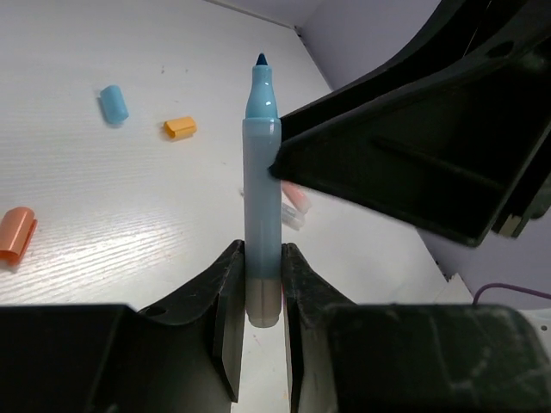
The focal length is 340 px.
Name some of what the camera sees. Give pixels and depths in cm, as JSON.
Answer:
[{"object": "blue cap", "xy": [113, 103], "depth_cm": 37.4}, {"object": "orange cap", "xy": [180, 127], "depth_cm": 41.7}, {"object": "uncapped blue marker", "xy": [263, 206], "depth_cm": 12.2}]

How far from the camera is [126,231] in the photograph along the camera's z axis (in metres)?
0.33

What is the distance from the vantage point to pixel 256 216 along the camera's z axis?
0.12 meters

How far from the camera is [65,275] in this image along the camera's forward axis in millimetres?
277

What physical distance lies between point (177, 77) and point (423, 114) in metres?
0.45

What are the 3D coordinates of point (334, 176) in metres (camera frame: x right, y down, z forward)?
(0.020, -0.012, 0.119)

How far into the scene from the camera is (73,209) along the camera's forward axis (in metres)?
0.31

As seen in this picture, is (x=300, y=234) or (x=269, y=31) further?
(x=269, y=31)

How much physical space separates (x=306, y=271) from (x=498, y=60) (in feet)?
0.29

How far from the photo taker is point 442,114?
0.11 metres

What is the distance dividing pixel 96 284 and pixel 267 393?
0.20 metres

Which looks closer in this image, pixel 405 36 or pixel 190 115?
pixel 190 115

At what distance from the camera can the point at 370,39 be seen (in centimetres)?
78.5

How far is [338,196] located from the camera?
0.399ft

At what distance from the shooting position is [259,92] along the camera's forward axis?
0.387ft

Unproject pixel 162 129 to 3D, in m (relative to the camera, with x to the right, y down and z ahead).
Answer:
(-0.144, -0.102, 0.418)

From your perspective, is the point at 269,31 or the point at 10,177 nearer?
the point at 10,177

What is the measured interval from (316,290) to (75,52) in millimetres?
441
